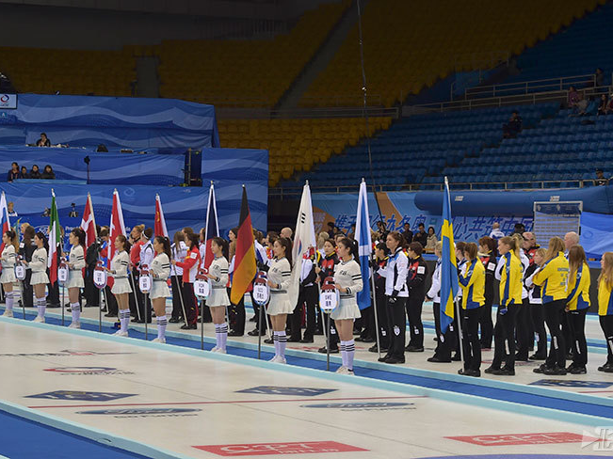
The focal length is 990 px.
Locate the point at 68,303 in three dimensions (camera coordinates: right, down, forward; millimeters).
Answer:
(-5677, 1762, 23392)

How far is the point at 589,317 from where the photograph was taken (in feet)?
70.3

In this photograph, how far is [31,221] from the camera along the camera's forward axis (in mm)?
29345

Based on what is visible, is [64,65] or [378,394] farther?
[64,65]

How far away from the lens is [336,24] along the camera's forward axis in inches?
1787

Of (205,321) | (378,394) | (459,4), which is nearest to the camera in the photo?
(378,394)

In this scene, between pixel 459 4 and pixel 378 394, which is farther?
pixel 459 4

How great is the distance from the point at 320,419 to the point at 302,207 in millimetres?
5094

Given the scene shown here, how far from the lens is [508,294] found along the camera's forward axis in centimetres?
1288

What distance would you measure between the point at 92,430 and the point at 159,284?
7571 millimetres

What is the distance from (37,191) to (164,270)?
15131mm

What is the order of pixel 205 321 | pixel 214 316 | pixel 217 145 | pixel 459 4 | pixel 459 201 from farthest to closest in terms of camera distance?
pixel 459 4 > pixel 217 145 > pixel 459 201 > pixel 205 321 > pixel 214 316

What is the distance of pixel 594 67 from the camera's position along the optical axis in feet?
115

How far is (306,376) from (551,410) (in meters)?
3.62

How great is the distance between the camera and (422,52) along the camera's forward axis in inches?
1615

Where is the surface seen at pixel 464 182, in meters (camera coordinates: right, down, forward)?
(4.90, -1.45, 30.92)

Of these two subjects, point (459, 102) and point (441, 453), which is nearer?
point (441, 453)

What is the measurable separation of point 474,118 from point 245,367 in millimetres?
23863

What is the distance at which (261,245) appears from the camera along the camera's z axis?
689 inches

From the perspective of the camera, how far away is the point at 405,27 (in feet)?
142

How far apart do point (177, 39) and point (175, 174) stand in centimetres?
1478

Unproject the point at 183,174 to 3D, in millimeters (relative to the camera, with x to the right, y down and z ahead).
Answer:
(-4089, -1827, 32679)

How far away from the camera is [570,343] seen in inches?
524
